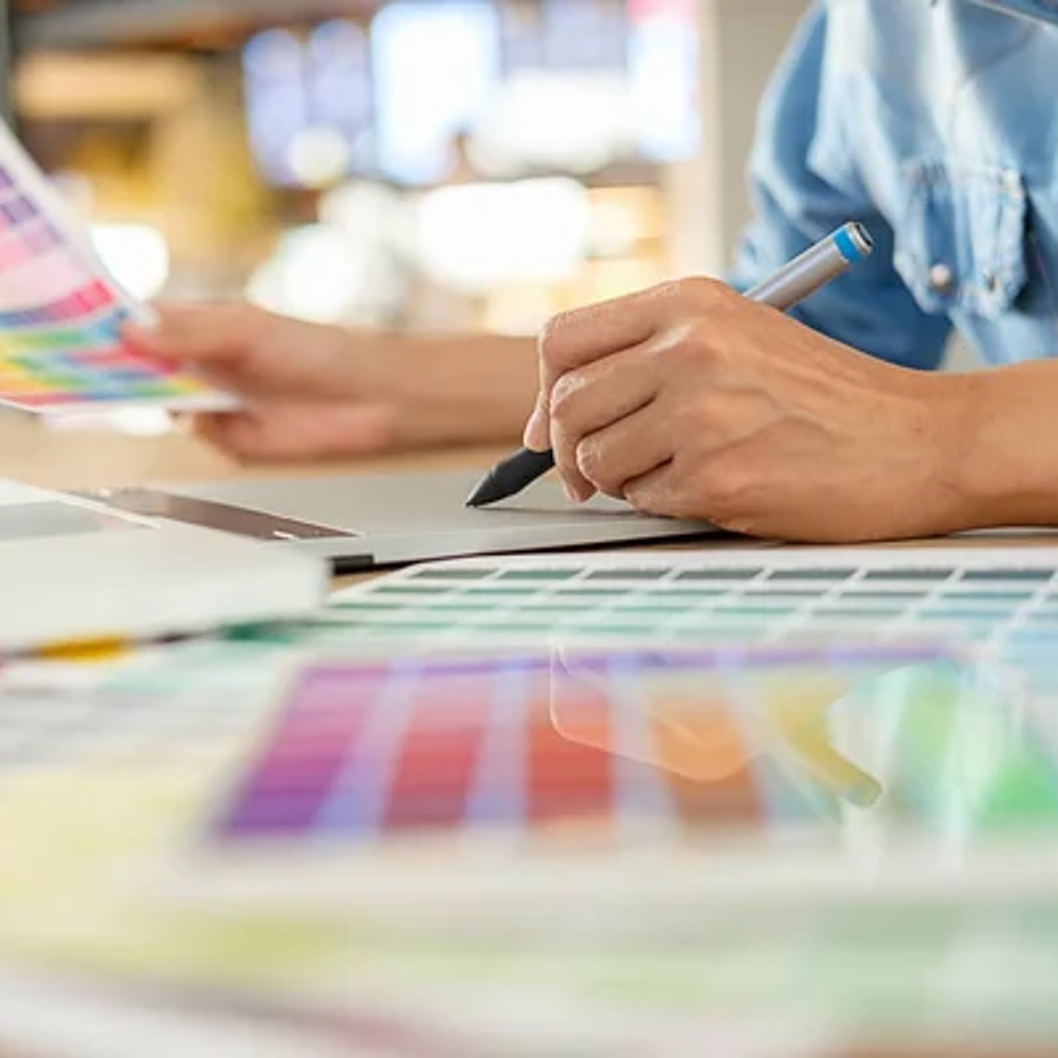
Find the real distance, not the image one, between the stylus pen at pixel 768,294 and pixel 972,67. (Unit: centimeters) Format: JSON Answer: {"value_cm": 27.1}
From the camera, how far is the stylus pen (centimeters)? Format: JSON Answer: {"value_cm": 89.8}
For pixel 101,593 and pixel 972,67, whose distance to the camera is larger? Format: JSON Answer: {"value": "pixel 972,67"}
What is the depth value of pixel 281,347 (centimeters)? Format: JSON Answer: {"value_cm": 115.4}
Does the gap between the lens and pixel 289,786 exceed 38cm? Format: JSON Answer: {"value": true}
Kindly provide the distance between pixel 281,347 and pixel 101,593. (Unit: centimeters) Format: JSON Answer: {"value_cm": 44.8}
